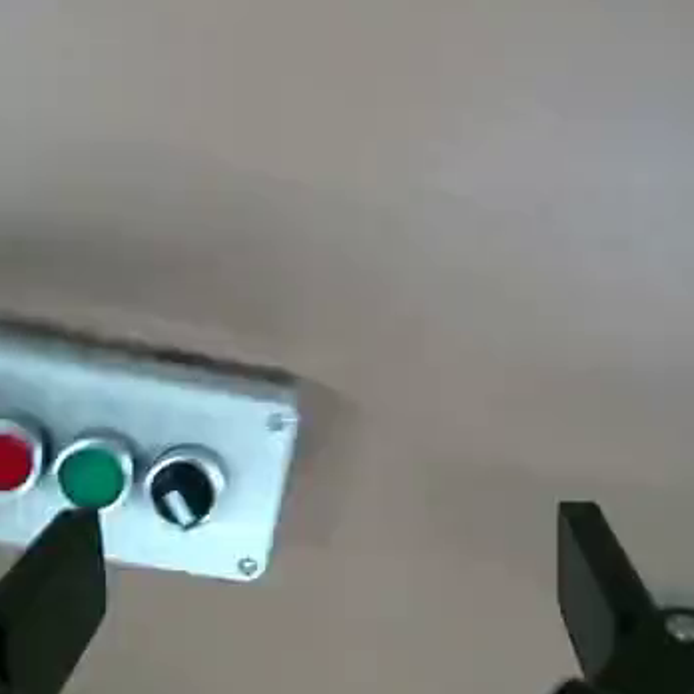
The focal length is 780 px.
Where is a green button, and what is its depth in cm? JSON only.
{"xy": [90, 465], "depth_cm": 27.8}
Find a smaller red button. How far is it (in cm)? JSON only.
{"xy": [6, 449], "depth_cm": 27.6}
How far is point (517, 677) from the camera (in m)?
0.380
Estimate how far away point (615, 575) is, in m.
0.110
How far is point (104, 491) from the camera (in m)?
0.279
